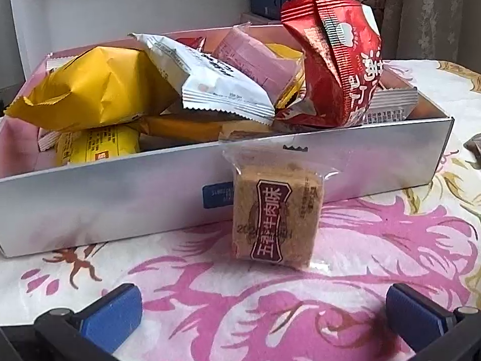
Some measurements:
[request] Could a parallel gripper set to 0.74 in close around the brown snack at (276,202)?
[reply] no
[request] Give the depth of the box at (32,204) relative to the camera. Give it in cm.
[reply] 14.3 cm
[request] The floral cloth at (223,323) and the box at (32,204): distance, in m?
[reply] 0.097 m
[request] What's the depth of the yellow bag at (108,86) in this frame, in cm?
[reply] 17.4 cm
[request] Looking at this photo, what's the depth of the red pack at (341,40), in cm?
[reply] 13.5 cm
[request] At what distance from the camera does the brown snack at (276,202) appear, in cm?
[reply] 14.6 cm
